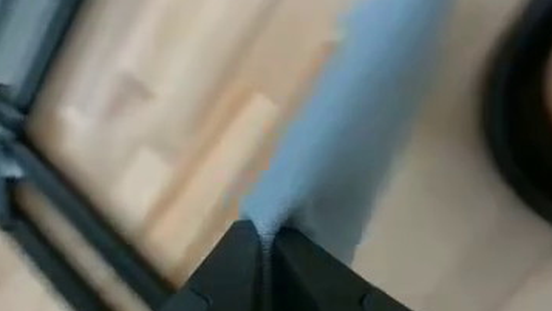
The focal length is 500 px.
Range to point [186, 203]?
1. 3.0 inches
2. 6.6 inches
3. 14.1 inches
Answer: 3. 14.1 inches
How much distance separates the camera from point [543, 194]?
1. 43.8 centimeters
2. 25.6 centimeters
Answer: 2. 25.6 centimeters
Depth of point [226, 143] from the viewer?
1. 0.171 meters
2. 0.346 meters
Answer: 2. 0.346 meters
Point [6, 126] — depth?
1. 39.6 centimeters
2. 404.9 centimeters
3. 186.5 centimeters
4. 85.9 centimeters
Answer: 1. 39.6 centimeters
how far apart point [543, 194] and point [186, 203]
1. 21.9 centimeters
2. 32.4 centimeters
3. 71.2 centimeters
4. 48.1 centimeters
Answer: 1. 21.9 centimeters
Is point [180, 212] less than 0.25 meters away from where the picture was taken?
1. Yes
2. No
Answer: 2. No
